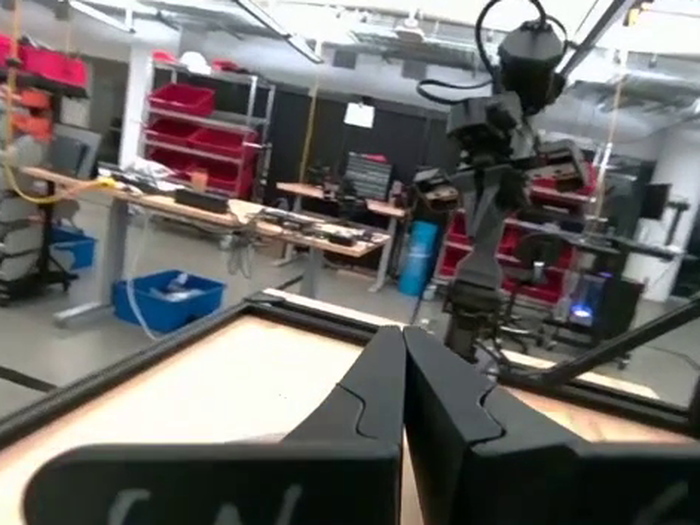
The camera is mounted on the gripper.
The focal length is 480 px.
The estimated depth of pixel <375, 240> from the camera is 7.7 feet.
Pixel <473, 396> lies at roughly 0.2 feet from the camera.
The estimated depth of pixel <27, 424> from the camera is 1.4 feet.
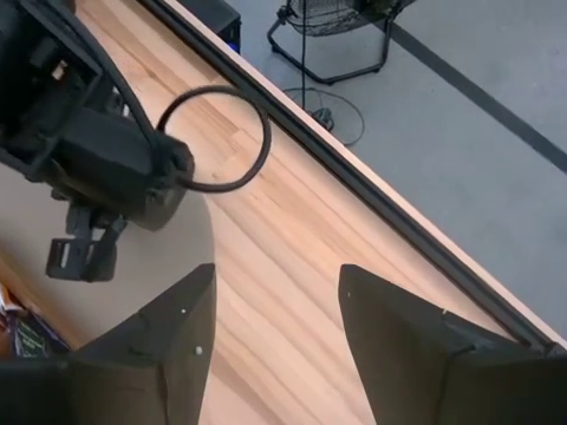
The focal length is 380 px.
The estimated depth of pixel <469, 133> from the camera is 5.0 feet.
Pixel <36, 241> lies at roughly 1.4 feet from the camera.
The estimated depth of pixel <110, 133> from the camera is 0.7 feet.
